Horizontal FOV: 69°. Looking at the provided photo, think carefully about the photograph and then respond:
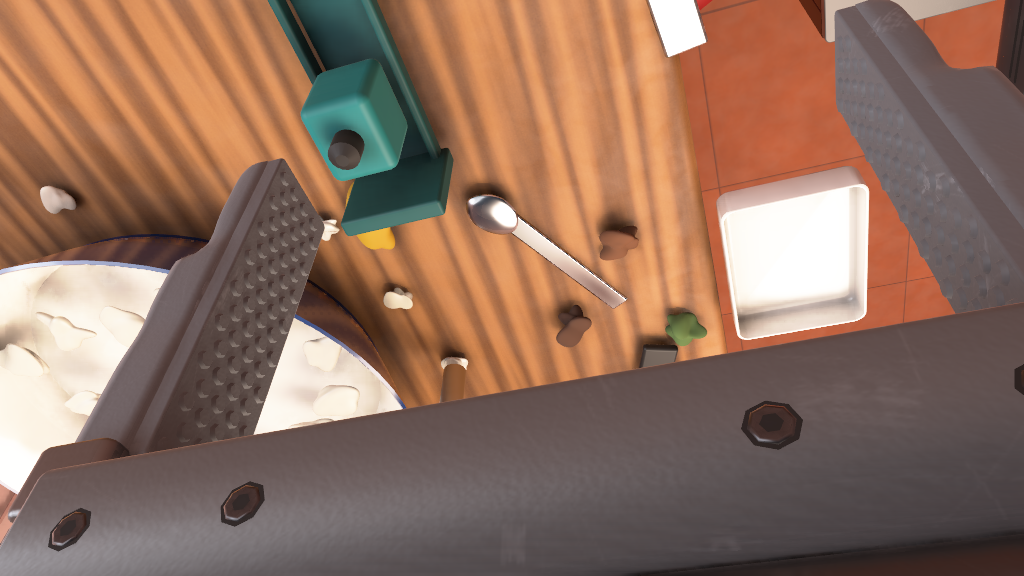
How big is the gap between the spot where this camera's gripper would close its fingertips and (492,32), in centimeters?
48.7

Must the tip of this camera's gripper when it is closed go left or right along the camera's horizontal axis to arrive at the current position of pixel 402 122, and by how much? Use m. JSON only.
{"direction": "left", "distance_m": 0.096}

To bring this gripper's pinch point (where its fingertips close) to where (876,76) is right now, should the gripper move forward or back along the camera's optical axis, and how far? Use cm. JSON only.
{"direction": "back", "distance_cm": 3.5}

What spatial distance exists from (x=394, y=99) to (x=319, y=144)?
74 mm

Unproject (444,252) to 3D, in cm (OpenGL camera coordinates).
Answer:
(-7.0, 3.7, -76.8)

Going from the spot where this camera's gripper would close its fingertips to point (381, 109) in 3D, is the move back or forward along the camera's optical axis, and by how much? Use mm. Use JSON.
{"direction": "forward", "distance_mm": 409}

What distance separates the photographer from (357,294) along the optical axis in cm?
81.4

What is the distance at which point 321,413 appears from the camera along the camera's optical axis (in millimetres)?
861

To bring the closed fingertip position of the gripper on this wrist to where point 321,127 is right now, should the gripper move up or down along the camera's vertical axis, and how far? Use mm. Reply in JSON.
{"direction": "up", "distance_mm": 87}

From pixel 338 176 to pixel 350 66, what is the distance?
0.086 meters

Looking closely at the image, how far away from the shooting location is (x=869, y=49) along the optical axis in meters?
0.120

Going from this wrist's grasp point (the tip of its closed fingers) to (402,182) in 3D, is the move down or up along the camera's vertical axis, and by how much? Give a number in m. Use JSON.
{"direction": "up", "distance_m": 0.059}

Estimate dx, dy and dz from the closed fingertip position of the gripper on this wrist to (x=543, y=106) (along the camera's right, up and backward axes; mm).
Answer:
(20, 127, -498)

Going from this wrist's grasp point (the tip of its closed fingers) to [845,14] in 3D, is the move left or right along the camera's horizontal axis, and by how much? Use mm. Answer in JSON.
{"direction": "right", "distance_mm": 51}

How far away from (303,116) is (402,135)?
82 mm

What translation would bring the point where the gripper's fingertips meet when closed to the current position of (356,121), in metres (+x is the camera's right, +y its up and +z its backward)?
(-0.122, 0.091, -0.395)

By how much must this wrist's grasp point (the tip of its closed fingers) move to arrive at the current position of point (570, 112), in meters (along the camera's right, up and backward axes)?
(0.044, 0.123, -0.501)

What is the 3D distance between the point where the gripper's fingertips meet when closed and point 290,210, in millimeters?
56

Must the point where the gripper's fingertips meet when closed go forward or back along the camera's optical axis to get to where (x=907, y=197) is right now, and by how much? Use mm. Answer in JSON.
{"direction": "back", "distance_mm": 40}

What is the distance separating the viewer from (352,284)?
0.804 metres
